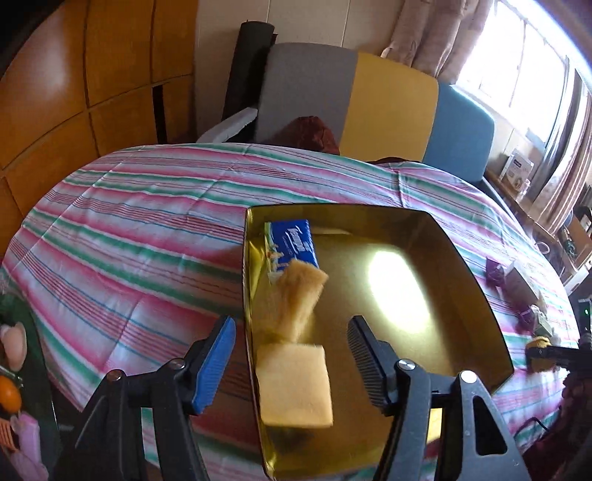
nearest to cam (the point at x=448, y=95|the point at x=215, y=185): The point at x=215, y=185.
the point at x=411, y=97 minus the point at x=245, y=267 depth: 18.3 inches.
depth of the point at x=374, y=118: 30.2 inches.
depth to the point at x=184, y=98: 36.0 inches.
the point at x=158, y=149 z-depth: 18.8 inches.
